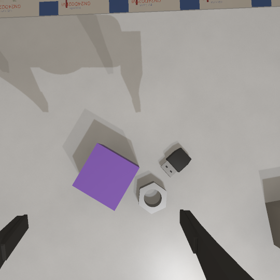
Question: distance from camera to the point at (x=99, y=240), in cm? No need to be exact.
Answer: Somewhere near 25 centimeters.

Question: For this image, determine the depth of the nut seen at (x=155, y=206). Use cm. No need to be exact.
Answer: 24 centimeters, roughly.

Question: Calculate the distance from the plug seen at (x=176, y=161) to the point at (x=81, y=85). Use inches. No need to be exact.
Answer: I'd say 5 inches.

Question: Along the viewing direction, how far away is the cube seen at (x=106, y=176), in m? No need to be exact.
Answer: It's about 0.21 meters away.

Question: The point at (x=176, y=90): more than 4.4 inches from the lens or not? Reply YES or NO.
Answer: YES

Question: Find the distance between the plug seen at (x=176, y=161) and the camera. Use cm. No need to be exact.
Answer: Somewhere near 25 centimeters.

